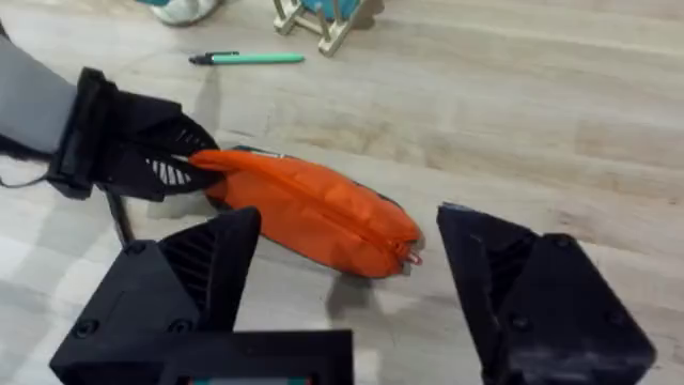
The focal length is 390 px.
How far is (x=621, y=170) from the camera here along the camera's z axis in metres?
0.39

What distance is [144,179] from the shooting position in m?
0.33

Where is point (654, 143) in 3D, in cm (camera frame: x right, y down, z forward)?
(31.3, -4.4, 39.7)

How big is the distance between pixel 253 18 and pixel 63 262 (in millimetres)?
368

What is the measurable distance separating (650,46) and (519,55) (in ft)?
0.45

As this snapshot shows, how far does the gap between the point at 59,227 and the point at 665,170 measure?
2.147 ft

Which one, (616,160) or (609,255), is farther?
(616,160)

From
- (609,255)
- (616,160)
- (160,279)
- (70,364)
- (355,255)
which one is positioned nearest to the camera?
(70,364)

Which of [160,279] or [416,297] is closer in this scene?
[160,279]

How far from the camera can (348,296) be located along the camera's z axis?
0.39 meters

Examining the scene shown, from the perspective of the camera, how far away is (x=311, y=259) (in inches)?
14.98

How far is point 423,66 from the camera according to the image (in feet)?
1.50

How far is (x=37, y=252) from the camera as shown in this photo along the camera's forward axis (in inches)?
17.46

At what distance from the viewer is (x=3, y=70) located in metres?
0.26

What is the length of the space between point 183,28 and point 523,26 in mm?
427

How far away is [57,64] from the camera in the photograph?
523 millimetres

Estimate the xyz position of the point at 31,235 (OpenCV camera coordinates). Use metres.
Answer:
(-0.364, 0.057, 0.451)

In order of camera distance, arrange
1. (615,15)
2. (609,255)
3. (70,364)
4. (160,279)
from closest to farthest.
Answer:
(70,364) → (160,279) → (609,255) → (615,15)

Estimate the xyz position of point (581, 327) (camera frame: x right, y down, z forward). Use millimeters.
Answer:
(63, 38, 105)

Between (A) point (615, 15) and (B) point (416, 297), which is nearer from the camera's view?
(B) point (416, 297)

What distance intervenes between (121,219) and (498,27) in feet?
1.60

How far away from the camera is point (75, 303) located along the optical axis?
421 millimetres
